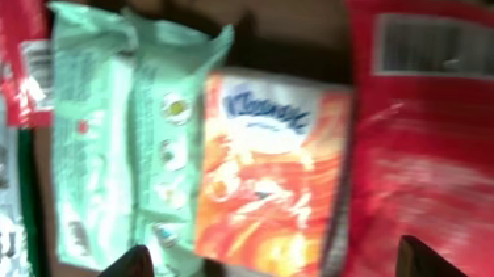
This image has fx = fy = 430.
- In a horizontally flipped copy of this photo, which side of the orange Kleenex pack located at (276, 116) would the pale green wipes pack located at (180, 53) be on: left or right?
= right
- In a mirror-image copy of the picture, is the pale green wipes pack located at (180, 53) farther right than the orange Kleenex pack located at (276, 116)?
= yes
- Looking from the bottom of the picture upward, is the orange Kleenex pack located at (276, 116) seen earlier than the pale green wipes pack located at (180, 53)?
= yes
